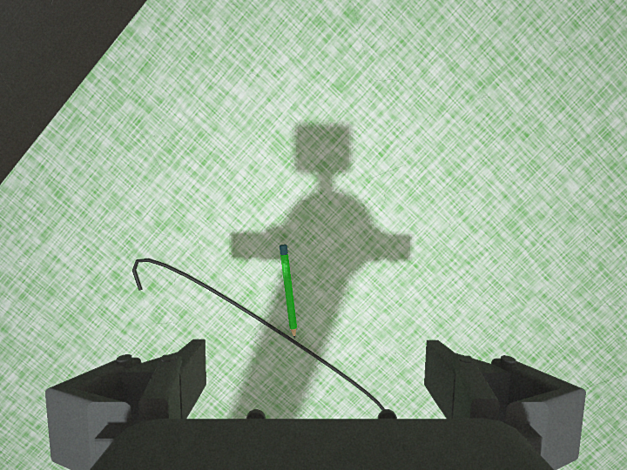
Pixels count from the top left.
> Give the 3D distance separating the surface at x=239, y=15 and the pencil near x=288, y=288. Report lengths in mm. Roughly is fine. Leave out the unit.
291
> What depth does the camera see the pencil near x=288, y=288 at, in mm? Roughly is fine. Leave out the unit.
349
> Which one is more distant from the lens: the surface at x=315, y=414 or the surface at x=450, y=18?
surface at x=315, y=414
